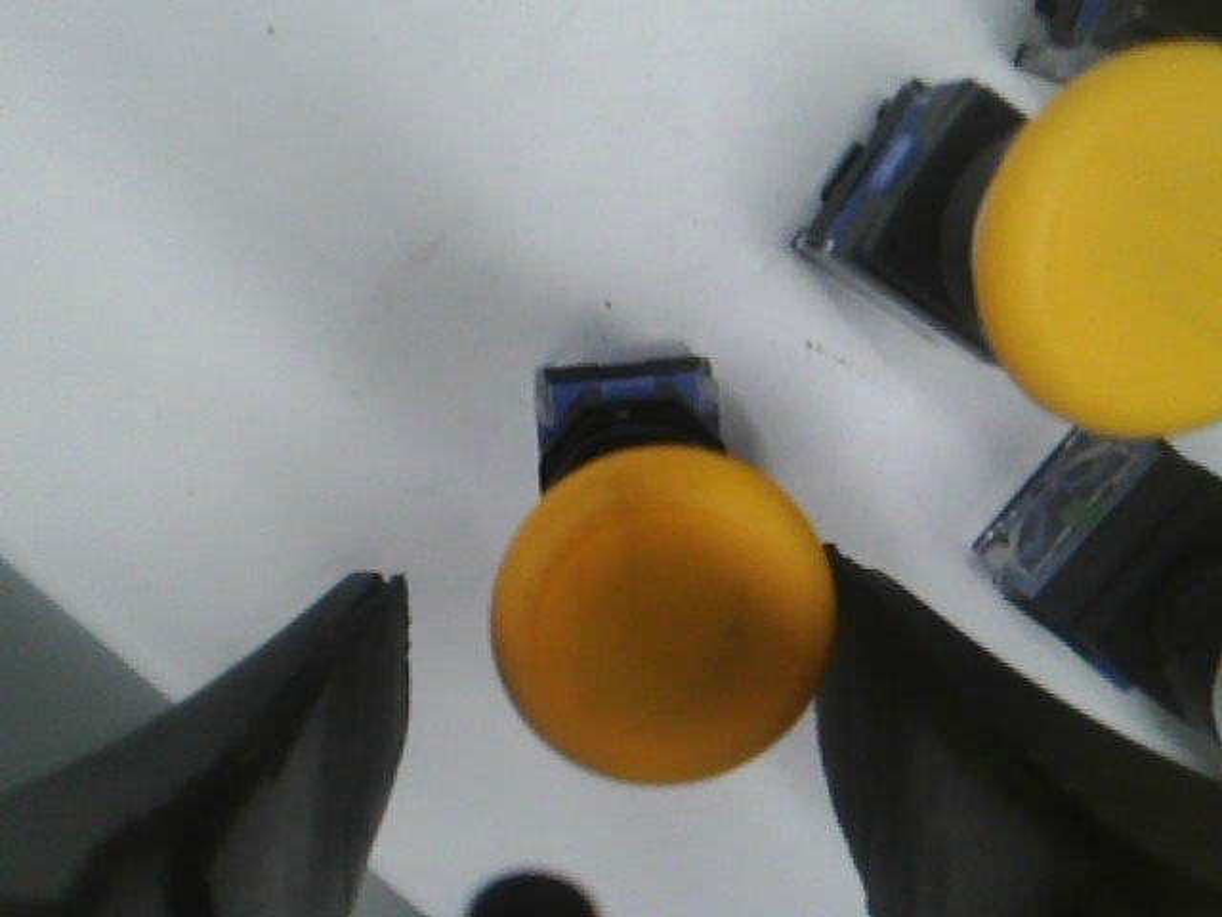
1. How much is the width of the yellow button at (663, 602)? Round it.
approximately 4 cm
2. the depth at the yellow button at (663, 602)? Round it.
approximately 10 cm
